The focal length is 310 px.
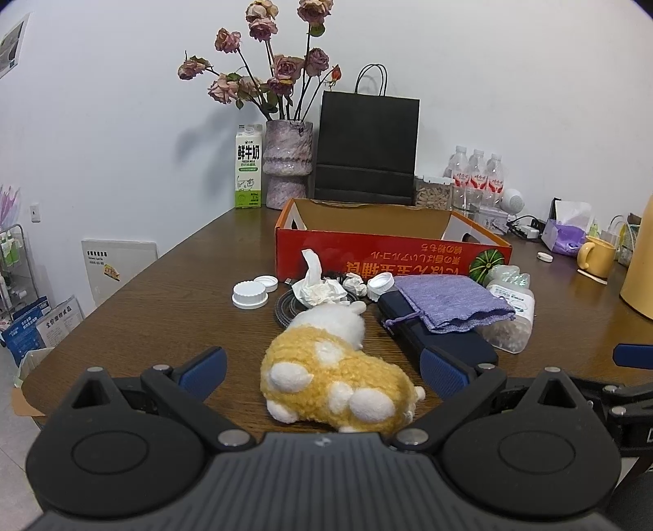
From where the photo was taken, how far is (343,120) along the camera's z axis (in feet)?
2.311

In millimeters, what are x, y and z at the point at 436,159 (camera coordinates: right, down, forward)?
(334, -338, 818)

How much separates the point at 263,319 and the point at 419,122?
2.490 feet

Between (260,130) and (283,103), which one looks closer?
(283,103)

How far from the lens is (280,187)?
30.64 inches

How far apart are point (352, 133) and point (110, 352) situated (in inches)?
27.68

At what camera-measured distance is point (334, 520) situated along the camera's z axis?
0.037 meters

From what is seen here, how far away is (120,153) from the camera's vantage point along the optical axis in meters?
0.855

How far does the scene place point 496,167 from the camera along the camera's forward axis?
782 millimetres

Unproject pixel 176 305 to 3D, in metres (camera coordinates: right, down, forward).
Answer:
(-0.169, 0.037, 0.322)

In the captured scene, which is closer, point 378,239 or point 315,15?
point 378,239

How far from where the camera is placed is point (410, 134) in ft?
2.279

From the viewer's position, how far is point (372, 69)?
0.727m

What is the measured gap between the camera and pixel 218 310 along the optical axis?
1.058 feet

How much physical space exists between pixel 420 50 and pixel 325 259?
767mm

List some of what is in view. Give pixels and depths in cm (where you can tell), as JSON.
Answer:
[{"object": "open red cardboard box", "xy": [388, 253], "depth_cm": 37.1}, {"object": "black paper bag", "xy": [367, 147], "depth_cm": 72.4}, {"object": "yellow mug", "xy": [596, 257]}, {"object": "yellow jug", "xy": [639, 262]}, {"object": "dark blue case", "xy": [441, 347]}, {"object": "purple pouch", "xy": [449, 302], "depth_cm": 27.0}]

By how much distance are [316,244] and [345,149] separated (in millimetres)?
465
